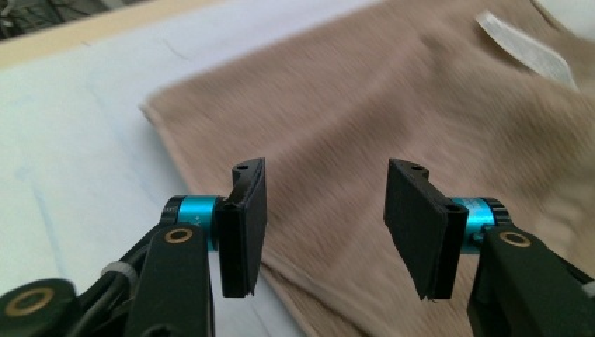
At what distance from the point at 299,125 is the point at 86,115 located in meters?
0.152

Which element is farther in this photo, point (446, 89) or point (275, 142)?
point (446, 89)

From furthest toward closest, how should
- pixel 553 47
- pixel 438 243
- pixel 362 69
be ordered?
1. pixel 553 47
2. pixel 362 69
3. pixel 438 243

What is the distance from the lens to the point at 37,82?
0.232 m

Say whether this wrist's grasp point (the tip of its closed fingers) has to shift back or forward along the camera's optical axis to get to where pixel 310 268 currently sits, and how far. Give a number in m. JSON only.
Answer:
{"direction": "forward", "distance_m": 0.046}

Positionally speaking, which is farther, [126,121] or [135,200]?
[126,121]

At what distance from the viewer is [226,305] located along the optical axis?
14.8 cm

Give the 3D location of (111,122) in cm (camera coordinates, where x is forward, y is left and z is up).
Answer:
(21.1, 13.0, 3.2)

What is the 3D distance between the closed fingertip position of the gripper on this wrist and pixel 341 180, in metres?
0.075

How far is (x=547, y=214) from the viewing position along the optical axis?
181 millimetres

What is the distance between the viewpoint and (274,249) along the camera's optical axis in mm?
164

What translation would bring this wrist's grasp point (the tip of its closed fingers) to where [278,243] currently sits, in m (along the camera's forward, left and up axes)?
(0.052, 0.020, -0.033)

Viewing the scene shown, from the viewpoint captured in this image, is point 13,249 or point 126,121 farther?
point 126,121

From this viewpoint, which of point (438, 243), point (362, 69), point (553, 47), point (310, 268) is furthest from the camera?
point (553, 47)

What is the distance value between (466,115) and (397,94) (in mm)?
51

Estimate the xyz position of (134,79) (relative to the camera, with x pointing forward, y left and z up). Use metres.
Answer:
(0.237, 0.128, 0.070)

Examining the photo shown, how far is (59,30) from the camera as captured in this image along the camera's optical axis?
284mm

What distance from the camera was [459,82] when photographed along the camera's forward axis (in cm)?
22.5

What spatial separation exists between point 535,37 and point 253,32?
25.7 centimetres

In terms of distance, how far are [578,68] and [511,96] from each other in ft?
0.357

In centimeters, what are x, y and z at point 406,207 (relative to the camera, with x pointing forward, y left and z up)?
(9.2, -3.3, -1.2)

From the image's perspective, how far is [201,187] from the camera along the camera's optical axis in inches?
6.96

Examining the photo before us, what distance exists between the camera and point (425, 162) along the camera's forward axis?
20.0 centimetres

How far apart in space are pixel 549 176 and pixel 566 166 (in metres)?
0.012

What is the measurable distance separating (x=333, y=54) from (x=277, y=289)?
0.182 m

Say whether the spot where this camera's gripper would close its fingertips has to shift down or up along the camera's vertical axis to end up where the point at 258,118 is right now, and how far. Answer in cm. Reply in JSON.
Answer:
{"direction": "up", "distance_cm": 4.1}

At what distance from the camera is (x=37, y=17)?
3.781ft
